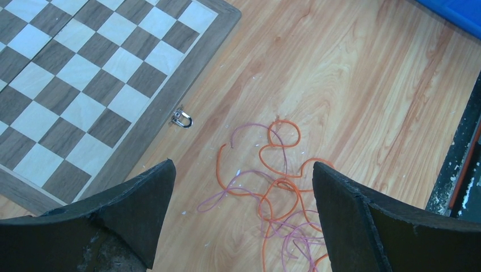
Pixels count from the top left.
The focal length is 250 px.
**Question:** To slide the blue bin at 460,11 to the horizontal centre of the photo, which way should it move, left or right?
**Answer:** Left

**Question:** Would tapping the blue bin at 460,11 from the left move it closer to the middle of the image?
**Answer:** No

